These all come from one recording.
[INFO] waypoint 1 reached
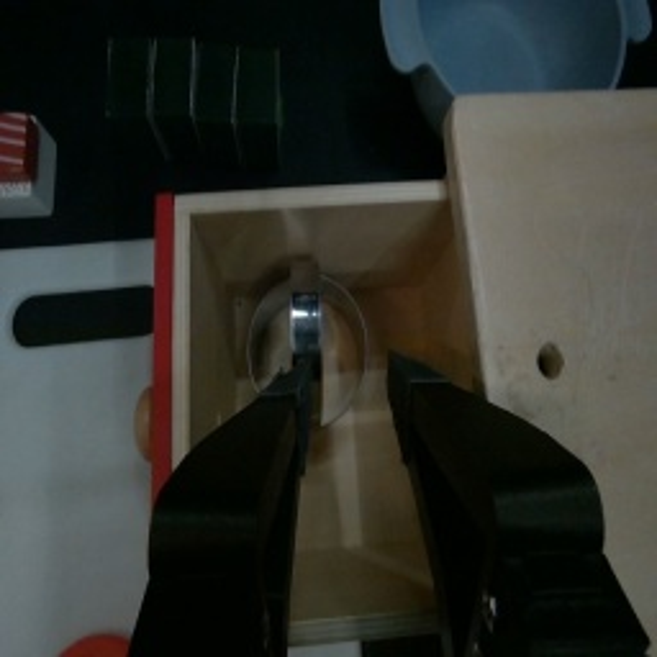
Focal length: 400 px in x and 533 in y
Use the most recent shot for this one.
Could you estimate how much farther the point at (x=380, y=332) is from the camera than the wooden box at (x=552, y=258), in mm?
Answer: About 95 millimetres.
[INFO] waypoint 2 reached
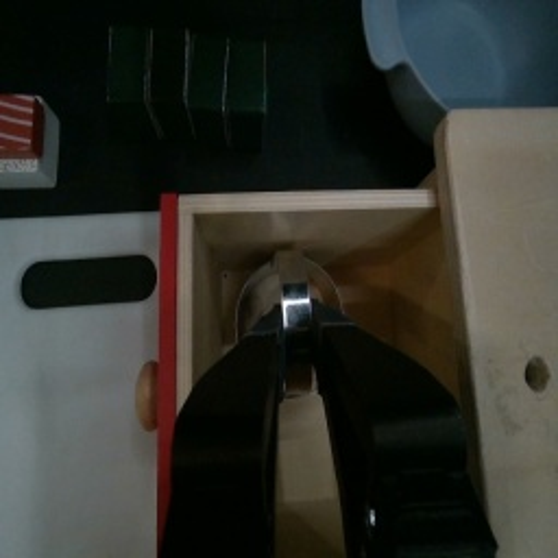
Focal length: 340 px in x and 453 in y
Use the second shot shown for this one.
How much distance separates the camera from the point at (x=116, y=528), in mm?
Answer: About 189 millimetres.
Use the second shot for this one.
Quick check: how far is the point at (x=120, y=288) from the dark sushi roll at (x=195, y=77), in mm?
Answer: About 104 millimetres.
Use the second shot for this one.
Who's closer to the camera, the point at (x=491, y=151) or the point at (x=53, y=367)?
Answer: The point at (x=491, y=151).
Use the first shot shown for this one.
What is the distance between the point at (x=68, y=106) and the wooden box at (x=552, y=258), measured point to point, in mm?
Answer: About 268 millimetres.
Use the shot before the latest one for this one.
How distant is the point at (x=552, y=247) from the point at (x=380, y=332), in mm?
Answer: About 106 millimetres.
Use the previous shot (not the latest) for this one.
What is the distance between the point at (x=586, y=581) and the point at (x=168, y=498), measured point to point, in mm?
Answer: About 74 millimetres.
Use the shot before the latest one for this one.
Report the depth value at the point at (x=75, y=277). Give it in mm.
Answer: About 222 millimetres.
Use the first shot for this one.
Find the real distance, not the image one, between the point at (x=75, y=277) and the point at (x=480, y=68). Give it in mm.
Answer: About 263 millimetres.
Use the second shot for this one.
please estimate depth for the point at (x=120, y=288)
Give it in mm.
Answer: About 208 millimetres.
